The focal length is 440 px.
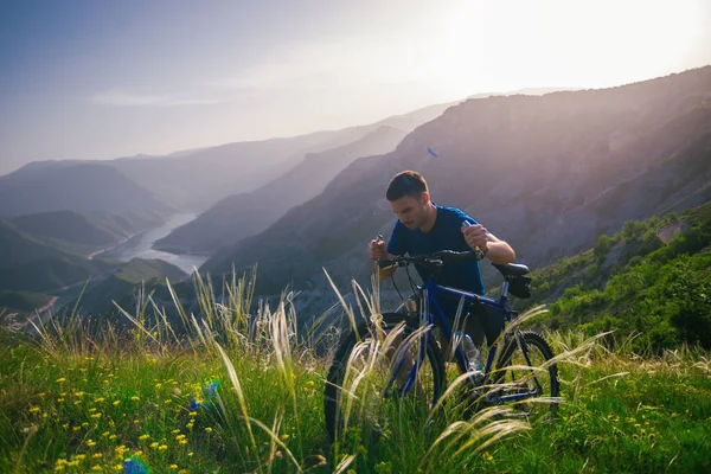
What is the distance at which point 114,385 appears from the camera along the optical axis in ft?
12.4

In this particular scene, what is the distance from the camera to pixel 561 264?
4284 centimetres

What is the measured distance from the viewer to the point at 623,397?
4.38 metres

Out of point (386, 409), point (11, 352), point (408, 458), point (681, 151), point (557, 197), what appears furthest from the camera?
point (557, 197)

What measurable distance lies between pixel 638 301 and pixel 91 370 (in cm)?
1416

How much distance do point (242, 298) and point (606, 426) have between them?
3.41m

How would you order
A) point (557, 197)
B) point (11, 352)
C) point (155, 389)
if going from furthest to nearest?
point (557, 197) > point (11, 352) > point (155, 389)

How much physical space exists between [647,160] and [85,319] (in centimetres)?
7724

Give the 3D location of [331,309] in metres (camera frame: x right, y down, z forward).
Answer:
(-0.20, 0.61, 3.68)

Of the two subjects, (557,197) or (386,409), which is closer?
(386,409)

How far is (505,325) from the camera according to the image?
13.3ft

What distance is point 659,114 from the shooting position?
74250 mm

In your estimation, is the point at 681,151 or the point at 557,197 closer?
the point at 681,151

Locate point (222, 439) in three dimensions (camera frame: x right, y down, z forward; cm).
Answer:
(-93, 140, 306)

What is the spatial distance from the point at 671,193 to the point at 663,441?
60.7 m

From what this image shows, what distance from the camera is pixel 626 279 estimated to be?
58.5 ft

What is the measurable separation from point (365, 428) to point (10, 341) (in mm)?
5104

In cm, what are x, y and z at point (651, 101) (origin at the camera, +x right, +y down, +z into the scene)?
(5345, -2453, 7969)

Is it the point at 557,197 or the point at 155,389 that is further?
the point at 557,197

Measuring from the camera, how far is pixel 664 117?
237 ft

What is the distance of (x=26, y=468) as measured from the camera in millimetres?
2568

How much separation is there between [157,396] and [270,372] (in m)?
1.00

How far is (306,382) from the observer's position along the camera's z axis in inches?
147
